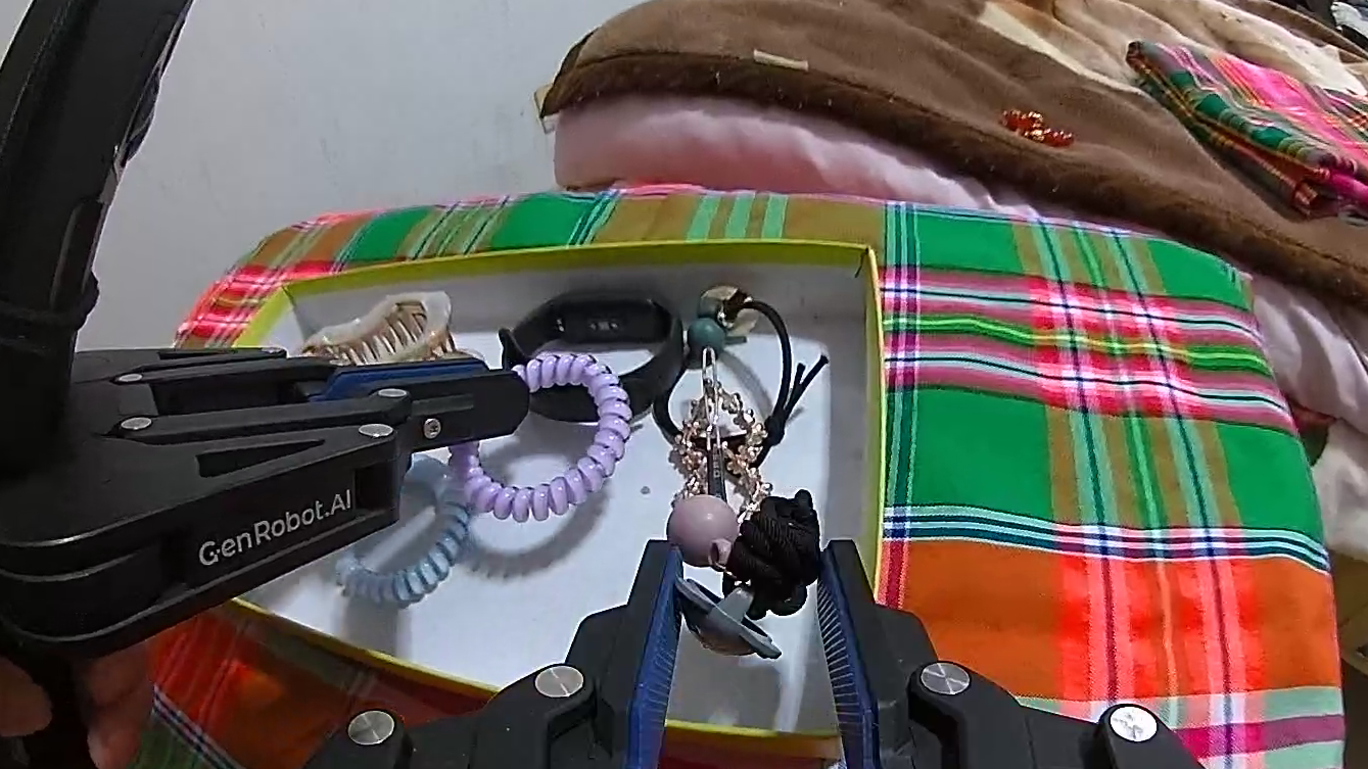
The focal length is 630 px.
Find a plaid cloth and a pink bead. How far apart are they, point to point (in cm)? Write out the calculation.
Plaid cloth: pixel (1074, 451), depth ≈ 17.3 cm
Pink bead: pixel (703, 521), depth ≈ 12.6 cm
Offset in the image plane ≈ 10.9 cm
Depth offset = 17.3 - 12.6 = 4.7 cm
Distance = sqrt(offset in the image plane^2 + depth offset^2) = sqrt(10.9^2 + 4.7^2) = 11.9 cm
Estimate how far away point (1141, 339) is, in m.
0.199
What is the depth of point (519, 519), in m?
0.153
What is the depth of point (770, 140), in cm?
37.2
